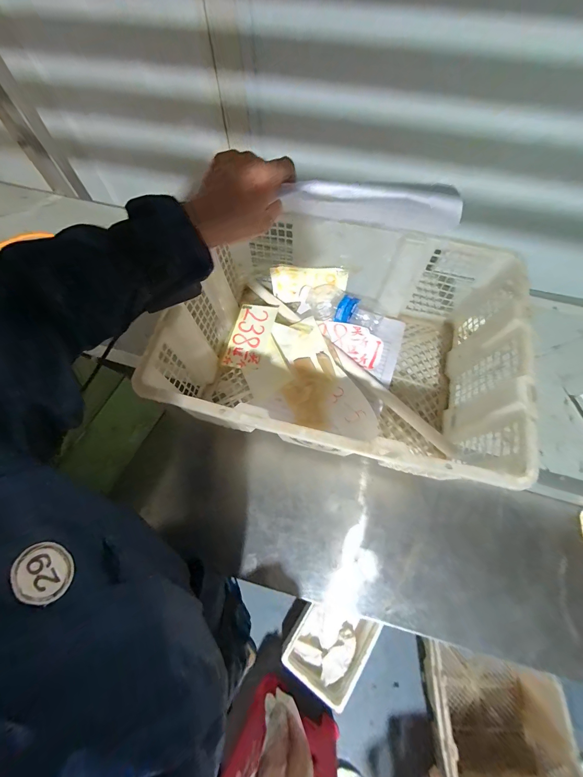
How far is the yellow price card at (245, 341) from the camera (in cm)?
54.6
